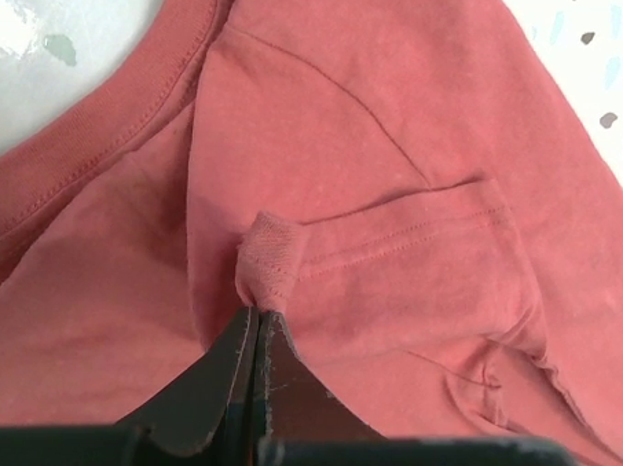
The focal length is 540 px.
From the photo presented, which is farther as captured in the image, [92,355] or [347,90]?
[347,90]

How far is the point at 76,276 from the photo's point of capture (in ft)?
0.583

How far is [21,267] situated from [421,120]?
0.166 m

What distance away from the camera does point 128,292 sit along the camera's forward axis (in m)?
0.188

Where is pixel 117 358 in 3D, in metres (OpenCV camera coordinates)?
(-0.071, 0.046, 0.194)

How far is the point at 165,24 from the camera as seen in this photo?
183 millimetres

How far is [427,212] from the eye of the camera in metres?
0.242

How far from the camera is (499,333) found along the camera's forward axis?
0.879 ft

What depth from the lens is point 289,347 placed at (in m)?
0.112

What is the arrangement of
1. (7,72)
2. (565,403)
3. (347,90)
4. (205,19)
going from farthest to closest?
(565,403), (347,90), (205,19), (7,72)

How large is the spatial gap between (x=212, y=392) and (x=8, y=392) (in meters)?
0.130

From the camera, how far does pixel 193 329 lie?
20.3 centimetres

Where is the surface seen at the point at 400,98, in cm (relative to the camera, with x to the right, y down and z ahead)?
(3.7, -5.6, 22.6)

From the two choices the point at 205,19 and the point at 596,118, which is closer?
the point at 205,19

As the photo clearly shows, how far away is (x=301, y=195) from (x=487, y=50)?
0.104 metres

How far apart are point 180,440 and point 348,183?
17.1cm

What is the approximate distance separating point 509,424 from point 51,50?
285 millimetres

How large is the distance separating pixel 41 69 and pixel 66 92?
1.0cm

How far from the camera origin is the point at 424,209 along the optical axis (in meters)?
0.242

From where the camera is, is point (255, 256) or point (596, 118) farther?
point (596, 118)

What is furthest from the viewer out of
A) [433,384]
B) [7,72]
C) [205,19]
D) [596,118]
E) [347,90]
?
[596,118]

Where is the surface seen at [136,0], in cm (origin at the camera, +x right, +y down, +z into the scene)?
(-6.0, -8.0, 18.1)

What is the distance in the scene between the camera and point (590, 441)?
33.7 cm
